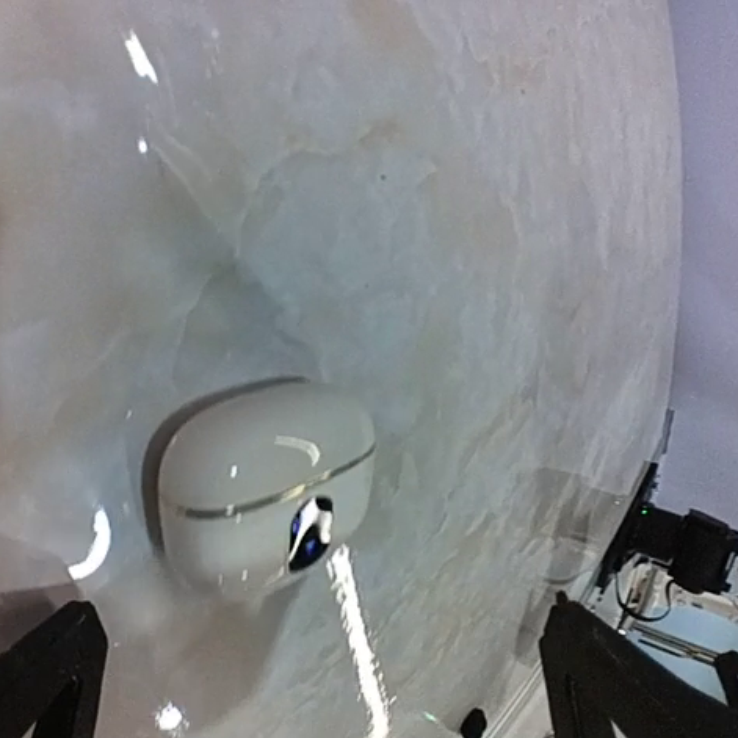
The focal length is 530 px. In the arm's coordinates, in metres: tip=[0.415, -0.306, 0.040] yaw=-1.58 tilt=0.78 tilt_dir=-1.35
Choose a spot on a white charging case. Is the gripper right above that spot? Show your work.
White charging case: at (267, 473)
Spot straight below the gripper: (264, 599)
Offset right in the image ≈ 0.002 m
Offset up in the image ≈ 0.030 m
Image right, in the arm's axes = (cos(yaw), sin(yaw)) = (cos(-1.58), sin(-1.58)) = (-0.009, -1.000)
Image up, in the arm's axes = (-sin(yaw), cos(yaw)) = (1.000, -0.009)
Move = offset right × image right + offset up × image up = 0.002 × (-0.009, -1.000) + 0.030 × (1.000, -0.009) = (0.030, -0.002) m
New position = tip + move = (0.415, -0.306) + (0.030, -0.002) = (0.445, -0.308) m
Length of the move = √(0.030² + (-0.002)²) = 0.030 m
Lined up (within 0.02 m)? 0.030 ≥ 0.02, so no
